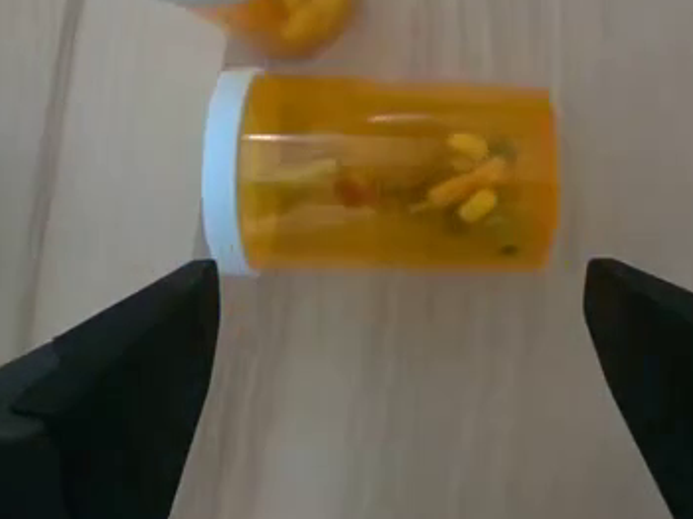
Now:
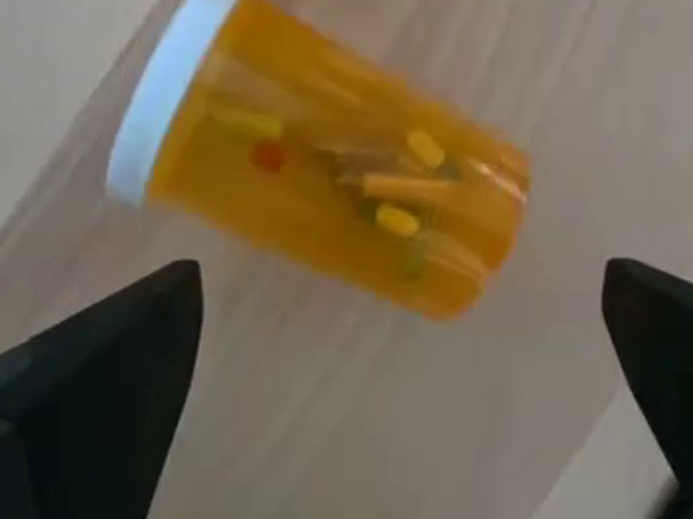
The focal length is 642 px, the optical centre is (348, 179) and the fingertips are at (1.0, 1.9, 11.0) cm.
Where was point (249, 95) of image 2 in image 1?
[293, 153]
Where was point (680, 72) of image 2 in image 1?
out of view
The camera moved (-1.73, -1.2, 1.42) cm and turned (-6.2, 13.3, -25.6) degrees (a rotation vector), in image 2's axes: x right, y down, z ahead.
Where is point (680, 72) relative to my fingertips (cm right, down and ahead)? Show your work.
Same point in image 1: out of view, so can't triangulate
Depth ≈ 15.3 cm
Right of the camera = (x - centre x) × depth / focal length = (680 - 348) × 15.3 / 642 = 7.9 cm
Down from the camera = (y - centre y) × depth / focal length = (72 - 179) × 15.3 / 642 = -2.6 cm
From the fingertips = (right, down, depth) - fingertips = (7.9, -2.6, 15.3) - (1.0, 1.9, 11.0) = (6.9, -4.5, 4.3) cm
If I closed now, would that point be between the fingertips? no
